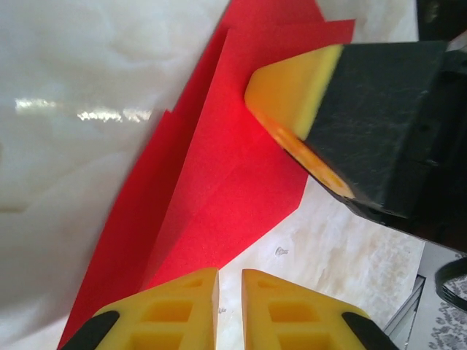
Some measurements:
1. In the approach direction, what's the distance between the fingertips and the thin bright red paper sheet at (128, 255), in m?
0.011 m
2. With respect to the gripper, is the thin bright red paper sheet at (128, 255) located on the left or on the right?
Left
